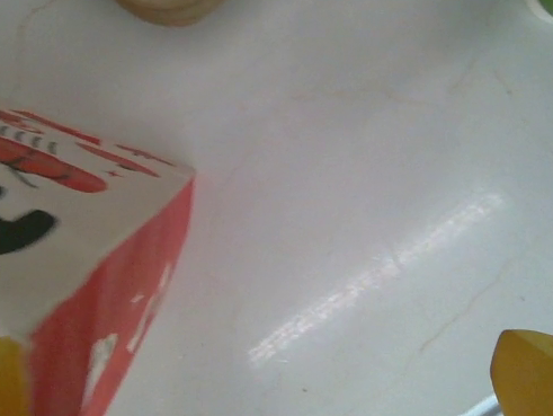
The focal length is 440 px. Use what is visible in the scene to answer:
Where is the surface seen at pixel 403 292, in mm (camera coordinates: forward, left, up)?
(329, -93, -61)

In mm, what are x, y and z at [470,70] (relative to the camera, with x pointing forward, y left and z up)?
(308, -135, 96)

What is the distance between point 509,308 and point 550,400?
29.4 cm

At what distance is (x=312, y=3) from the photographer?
0.29 meters

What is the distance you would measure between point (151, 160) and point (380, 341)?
0.21 m

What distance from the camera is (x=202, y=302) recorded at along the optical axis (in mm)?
314

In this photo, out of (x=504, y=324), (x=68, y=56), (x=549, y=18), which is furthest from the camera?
(x=504, y=324)

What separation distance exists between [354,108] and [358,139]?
21 mm

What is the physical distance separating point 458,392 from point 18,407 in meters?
0.34

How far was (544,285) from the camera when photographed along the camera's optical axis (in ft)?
1.12

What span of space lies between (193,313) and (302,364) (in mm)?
89

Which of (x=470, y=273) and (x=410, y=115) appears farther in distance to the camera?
(x=470, y=273)

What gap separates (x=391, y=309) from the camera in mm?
330

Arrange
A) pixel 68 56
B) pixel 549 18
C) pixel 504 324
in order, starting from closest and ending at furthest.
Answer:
pixel 68 56, pixel 549 18, pixel 504 324

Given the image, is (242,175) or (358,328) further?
(358,328)

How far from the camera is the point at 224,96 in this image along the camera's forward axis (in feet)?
0.96

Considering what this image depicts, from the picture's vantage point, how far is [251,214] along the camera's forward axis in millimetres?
308

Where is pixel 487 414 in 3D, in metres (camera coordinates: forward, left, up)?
(0.353, -0.163, -0.160)

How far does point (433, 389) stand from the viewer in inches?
13.56

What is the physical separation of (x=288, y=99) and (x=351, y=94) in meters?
0.04

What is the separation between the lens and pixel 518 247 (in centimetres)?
33.3

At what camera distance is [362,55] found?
0.30m

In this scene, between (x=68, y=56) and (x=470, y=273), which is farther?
(x=470, y=273)
